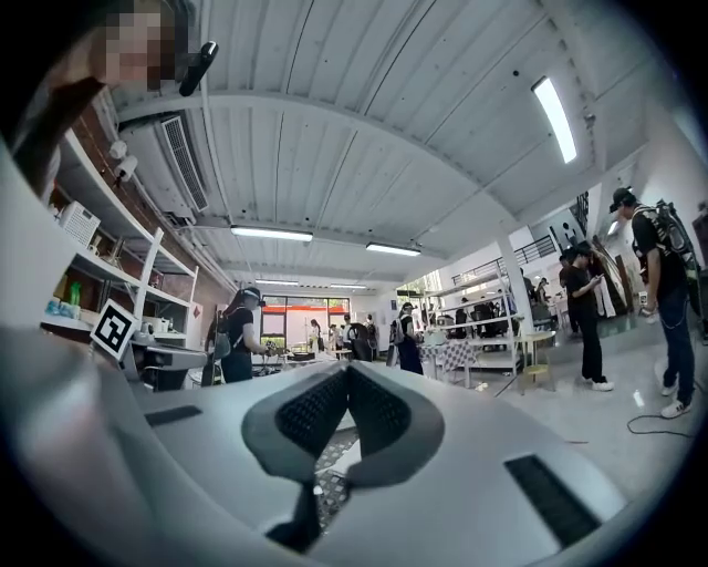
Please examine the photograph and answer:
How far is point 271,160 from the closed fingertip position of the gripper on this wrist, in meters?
2.225

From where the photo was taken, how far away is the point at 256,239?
10.055 ft

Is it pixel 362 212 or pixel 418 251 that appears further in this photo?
pixel 418 251

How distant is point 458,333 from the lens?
155.23 inches

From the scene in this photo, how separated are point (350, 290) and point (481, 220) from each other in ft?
12.630

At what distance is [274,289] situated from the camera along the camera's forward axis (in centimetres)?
466.8

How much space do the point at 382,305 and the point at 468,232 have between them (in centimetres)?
313.4

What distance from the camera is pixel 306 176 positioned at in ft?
6.111

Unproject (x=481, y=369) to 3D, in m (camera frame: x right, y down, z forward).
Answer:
(2.681, 1.850, 2.645)

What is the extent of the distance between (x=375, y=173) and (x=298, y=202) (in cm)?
116.7

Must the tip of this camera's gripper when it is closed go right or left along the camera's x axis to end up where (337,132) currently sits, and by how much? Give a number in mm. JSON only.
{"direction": "left", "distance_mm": 121}

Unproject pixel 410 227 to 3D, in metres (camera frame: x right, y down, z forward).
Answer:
(1.145, -0.979, 2.996)

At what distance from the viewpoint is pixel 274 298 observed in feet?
15.107

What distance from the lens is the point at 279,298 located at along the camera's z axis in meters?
4.635

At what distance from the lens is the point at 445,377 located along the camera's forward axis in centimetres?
199.9

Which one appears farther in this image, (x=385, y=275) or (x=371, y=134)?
(x=385, y=275)

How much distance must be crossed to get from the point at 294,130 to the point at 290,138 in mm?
113

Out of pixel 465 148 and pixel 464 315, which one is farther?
pixel 464 315

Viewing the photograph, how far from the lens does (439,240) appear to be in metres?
3.430

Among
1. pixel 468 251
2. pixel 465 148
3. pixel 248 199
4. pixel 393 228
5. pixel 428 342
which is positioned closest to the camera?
pixel 465 148

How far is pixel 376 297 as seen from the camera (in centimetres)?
514.6

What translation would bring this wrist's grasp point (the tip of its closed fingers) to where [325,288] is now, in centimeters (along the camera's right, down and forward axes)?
(-74.3, 23.2, 484.1)

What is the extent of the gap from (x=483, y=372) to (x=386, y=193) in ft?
12.077

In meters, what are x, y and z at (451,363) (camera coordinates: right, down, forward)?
(1.459, 1.224, 2.038)

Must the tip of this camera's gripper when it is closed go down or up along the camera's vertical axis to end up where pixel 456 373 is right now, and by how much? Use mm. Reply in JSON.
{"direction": "down", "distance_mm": 1896}

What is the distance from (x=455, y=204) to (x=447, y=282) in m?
3.635

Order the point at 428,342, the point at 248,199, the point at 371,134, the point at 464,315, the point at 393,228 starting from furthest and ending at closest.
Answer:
the point at 464,315 > the point at 393,228 > the point at 428,342 > the point at 248,199 > the point at 371,134
